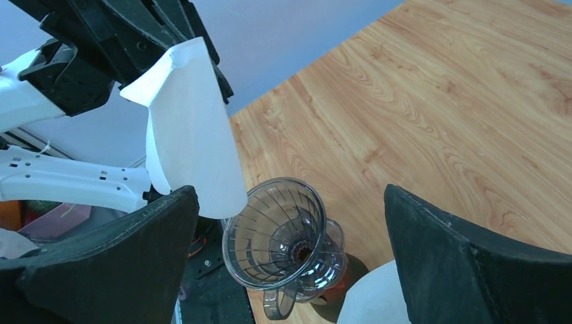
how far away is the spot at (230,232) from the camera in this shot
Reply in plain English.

About 31 cm from the camera.

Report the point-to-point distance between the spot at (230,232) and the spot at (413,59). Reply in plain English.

Straight line: 50 cm.

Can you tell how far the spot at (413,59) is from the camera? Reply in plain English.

Somewhere near 61 cm.

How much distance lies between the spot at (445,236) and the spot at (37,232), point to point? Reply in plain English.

Straight line: 91 cm.

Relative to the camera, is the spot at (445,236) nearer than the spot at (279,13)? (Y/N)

Y.

